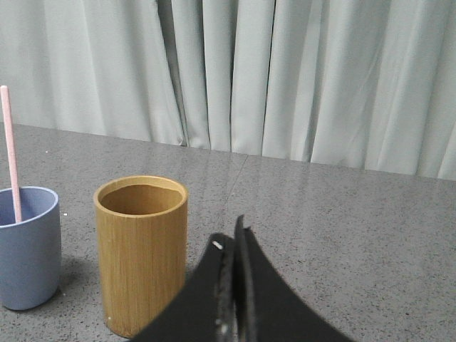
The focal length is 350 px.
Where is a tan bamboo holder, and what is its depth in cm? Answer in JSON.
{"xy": [140, 209], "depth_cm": 35.9}
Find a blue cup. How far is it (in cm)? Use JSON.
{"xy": [30, 242], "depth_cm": 32.0}
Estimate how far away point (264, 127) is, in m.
0.775
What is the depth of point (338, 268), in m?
0.440
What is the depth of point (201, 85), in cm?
76.7
